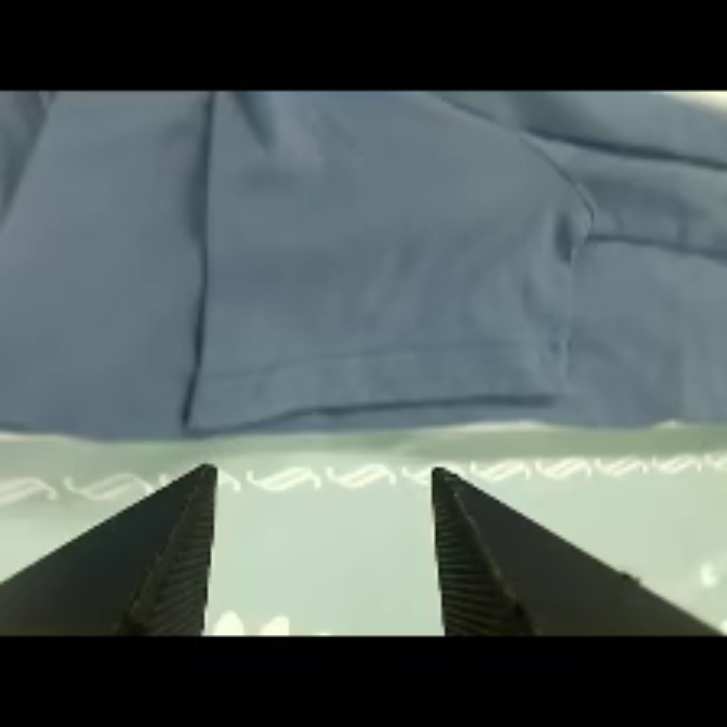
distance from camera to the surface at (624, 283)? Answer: Estimated at 0.375 m.
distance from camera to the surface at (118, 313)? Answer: Estimated at 0.293 m.
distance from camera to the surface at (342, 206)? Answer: Estimated at 0.325 m.
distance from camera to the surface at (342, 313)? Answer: Estimated at 0.324 m.
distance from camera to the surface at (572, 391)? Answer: Estimated at 0.364 m.
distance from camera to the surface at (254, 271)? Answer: Estimated at 0.312 m.
